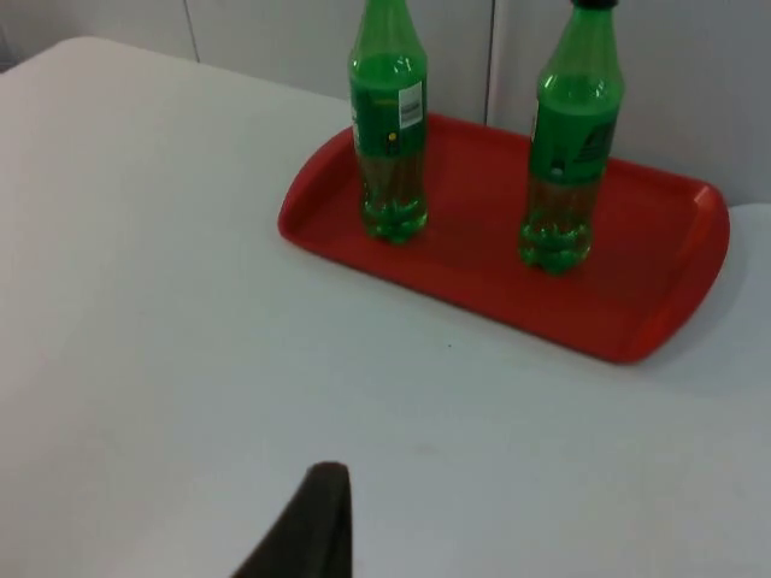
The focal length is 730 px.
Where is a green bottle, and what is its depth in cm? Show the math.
Position in the image: (582, 81)
Endpoints: (534, 126), (611, 142)
Apparent span = sqrt((611 - 534)^2 + (142 - 126)^2) = 79 px
True span ≈ 5.8 cm
Distance = focal length * true span / apparent span = 730 * 5.8 / 79 = 53.6 cm
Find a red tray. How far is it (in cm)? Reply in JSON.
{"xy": [652, 267], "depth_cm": 63.2}
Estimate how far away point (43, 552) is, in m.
0.466
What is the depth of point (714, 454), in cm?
50.0
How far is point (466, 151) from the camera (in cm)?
77.4
